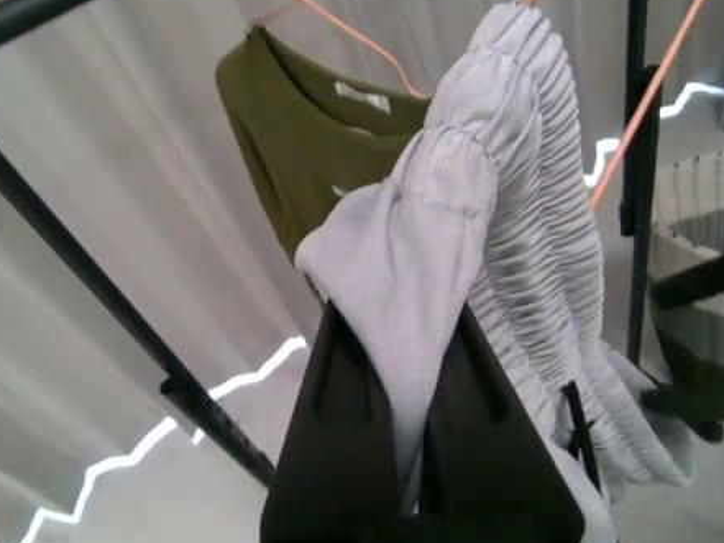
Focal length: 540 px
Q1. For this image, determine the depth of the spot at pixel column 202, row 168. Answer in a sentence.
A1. The distance from the camera to the spot at pixel column 202, row 168 is 1143 millimetres.

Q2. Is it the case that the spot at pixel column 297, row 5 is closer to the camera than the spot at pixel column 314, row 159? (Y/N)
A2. N.

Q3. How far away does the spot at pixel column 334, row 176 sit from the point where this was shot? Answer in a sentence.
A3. The image puts the spot at pixel column 334, row 176 at a depth of 597 millimetres.

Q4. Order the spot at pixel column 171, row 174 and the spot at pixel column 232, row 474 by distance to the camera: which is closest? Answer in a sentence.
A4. Of the spot at pixel column 171, row 174 and the spot at pixel column 232, row 474, the lower depth value goes to the spot at pixel column 171, row 174.

